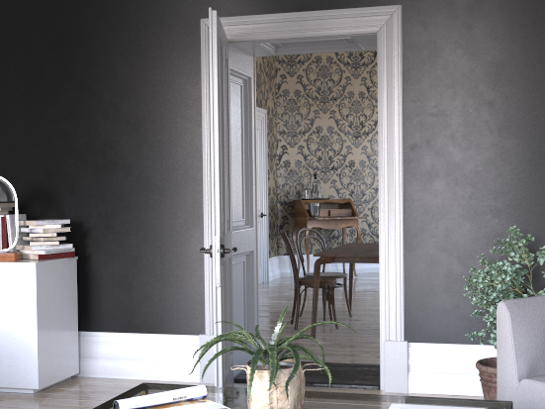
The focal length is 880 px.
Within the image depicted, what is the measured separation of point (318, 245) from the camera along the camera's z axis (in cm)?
1391

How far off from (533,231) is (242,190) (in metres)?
2.17

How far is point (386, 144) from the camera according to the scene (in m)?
5.77

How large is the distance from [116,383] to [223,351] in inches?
140

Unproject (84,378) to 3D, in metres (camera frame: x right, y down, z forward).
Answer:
(-1.35, 1.26, 6.31)

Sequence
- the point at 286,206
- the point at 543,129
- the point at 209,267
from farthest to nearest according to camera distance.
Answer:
the point at 286,206, the point at 209,267, the point at 543,129

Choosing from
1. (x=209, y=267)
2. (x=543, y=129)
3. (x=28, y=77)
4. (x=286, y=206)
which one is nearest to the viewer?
(x=543, y=129)

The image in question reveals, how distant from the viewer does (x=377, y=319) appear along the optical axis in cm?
901

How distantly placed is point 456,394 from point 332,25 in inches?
101

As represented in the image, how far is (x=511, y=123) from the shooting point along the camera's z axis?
556 centimetres

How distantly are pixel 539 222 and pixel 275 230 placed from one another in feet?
26.9

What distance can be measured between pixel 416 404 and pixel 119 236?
3.62 m

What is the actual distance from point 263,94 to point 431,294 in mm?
7694

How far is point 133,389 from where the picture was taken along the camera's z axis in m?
3.41

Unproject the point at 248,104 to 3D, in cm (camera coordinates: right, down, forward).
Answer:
(-18, -76, 667)

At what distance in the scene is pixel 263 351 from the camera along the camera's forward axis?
9.00 feet

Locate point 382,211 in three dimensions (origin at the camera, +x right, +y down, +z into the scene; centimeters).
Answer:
(73, 5, 579)

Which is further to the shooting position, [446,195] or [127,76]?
[127,76]

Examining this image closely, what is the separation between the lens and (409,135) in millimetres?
5736

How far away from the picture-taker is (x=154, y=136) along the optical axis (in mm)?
6231

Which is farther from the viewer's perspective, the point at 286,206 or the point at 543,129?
the point at 286,206

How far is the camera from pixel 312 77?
1384 centimetres

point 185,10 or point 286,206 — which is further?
point 286,206
